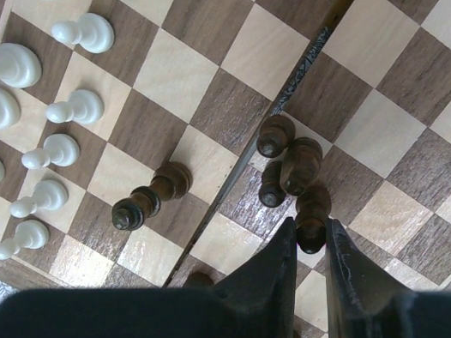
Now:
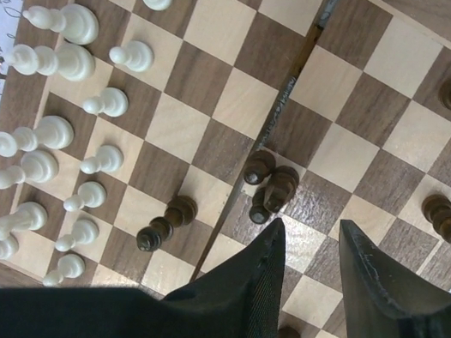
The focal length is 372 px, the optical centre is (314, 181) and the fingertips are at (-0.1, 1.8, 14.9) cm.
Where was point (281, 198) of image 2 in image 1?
[305, 178]
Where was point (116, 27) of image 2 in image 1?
out of view
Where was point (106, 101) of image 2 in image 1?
[85, 30]
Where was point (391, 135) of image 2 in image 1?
[443, 113]
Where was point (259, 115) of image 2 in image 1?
[281, 70]
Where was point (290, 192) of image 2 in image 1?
[315, 172]
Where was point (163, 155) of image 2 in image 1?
[154, 109]
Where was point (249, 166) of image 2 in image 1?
[266, 134]
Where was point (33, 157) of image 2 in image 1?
out of view
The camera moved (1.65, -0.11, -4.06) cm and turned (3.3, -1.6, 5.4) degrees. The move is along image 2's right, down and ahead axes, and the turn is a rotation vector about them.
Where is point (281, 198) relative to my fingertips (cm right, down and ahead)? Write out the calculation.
In image 1: (305, 178)
Lens distortion: small
Without the rotation = (305, 178) rotated by (-3.3, 1.6, -5.4) degrees = (316, 200)
Parallax in x = 316 − 281 = 35 px
Pixels from centre = 316 − 314 = 2 px
Depth = (focal length × move right − pixels from centre × move ahead) / parallax = (372 × 1.65 − 2 × (-4.06)) / 35 = (613.8 − (-8.12)) / 35 = 621.92 / 35 = 17.8 cm
Right of the camera = (x − centre x) × depth / focal length = (281 − 314) × 17.8 / 372 = -1.6 cm
Down from the camera = (y − centre y) × depth / focal length = (198 − 181) × 17.8 / 372 = 0.8 cm
From the fingertips = (right, down, depth) − fingertips = (-1.6, 0.8, 17.8) − (-0.1, 1.8, 14.9) = (-1.5, -1.0, 2.9) cm
Between the fingers? no
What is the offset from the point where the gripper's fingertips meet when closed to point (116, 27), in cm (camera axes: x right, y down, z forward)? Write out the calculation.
In image 1: out of view, so can't triangulate
Depth ≈ 19.5 cm
Right of the camera ≈ -10.5 cm
Down from the camera ≈ -8.2 cm
From the fingertips = (right, down, depth) − fingertips = (-10.5, -8.2, 19.5) − (-0.1, 1.8, 14.9) = (-10.4, -10.0, 4.6) cm
Between the fingers? no
